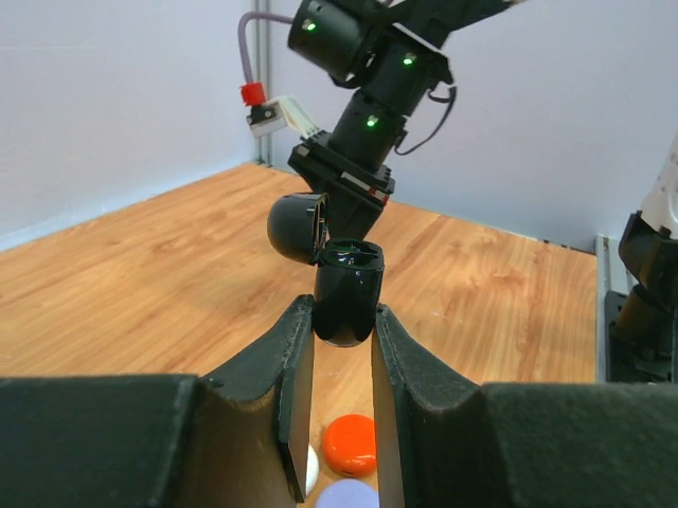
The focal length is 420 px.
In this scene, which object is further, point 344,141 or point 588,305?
point 588,305

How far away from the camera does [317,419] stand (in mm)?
353

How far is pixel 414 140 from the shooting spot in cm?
81.4

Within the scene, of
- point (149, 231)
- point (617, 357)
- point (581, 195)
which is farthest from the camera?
point (581, 195)

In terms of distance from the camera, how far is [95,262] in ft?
1.746

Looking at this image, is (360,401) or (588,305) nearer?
(360,401)

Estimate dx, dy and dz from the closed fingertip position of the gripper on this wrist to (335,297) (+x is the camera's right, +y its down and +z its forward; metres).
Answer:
(-0.002, -0.007, -0.031)

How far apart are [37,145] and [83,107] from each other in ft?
0.282

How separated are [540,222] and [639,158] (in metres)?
0.182

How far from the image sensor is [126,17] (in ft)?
2.033

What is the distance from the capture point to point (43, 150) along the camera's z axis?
22.63 inches

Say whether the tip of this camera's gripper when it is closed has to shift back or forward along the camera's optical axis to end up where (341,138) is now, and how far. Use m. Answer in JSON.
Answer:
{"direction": "forward", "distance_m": 0.228}

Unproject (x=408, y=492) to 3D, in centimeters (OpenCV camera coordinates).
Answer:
(1.0, 3.9, 6.8)

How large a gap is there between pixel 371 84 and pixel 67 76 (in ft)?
1.565

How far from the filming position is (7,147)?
1.759 ft

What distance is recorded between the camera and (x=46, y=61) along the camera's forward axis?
0.545 metres

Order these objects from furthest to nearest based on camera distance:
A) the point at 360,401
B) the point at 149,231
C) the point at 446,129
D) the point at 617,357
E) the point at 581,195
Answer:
the point at 446,129, the point at 581,195, the point at 149,231, the point at 617,357, the point at 360,401

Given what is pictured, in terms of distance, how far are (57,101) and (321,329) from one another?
643mm

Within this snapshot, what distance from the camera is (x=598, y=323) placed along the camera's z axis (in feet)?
1.648

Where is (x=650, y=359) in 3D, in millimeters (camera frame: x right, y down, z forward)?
(326, 108, 436)

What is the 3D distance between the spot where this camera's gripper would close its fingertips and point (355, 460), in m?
0.202

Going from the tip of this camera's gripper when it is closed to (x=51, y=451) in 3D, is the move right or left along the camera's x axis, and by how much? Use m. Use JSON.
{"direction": "left", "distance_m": 0.021}

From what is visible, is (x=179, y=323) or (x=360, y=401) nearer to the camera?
(x=360, y=401)

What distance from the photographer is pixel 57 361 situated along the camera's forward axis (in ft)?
1.263

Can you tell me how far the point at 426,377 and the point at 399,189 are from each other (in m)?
0.818

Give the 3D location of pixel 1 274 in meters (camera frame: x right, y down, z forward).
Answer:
(-0.417, 0.020, 0.495)

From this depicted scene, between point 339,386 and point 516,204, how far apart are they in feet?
1.824
